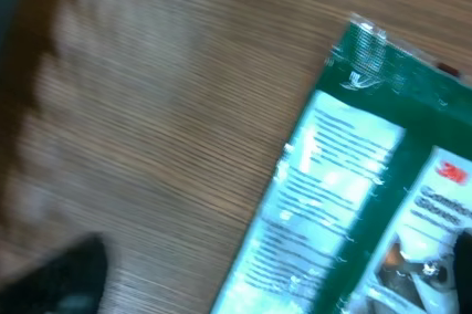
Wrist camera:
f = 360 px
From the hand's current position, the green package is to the right.
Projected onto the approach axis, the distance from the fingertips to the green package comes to 9.8 cm.
